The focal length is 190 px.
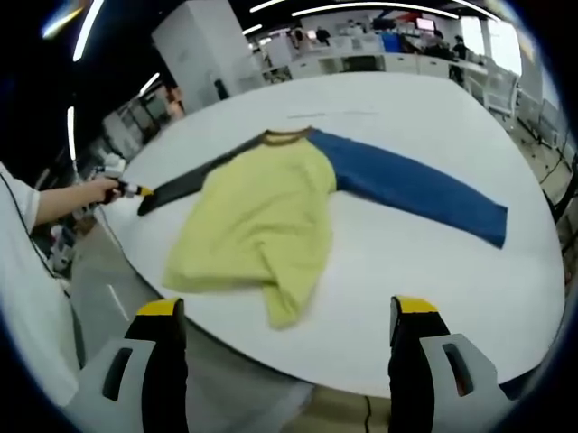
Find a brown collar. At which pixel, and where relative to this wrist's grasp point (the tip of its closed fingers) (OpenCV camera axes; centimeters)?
(287,137), offset (-0.7, -24.6, 31.1)

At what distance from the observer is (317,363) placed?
0.502 feet

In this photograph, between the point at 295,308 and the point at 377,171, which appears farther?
the point at 377,171

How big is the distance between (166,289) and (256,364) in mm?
207

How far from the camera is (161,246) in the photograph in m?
0.35

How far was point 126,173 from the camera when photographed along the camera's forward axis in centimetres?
110.7

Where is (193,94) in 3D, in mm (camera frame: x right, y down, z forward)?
(-1544, -2047, 2462)

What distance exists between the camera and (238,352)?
19.6 cm

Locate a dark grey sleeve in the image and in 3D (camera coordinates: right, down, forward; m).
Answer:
(190,185), at (-0.255, -0.082, 0.462)

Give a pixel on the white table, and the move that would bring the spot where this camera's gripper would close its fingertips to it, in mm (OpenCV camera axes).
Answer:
(433, 280), offset (156, 17, 33)

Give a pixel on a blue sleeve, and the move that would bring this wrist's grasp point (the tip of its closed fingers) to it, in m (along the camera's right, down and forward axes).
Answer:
(415, 189), offset (0.183, -0.095, 0.110)

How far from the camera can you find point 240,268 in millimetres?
235

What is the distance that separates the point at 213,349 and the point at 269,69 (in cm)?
276.0

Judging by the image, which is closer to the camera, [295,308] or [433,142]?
[295,308]

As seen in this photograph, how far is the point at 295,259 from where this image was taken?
0.753 feet

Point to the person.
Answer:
(27, 298)

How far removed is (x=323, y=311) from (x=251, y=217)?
185 mm

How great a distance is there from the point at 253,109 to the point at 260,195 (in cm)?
59.6

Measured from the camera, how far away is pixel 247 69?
6.762ft

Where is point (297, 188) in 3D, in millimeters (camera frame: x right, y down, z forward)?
(19, -45, 316)

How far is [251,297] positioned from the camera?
0.741ft

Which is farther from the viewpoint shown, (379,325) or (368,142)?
(368,142)
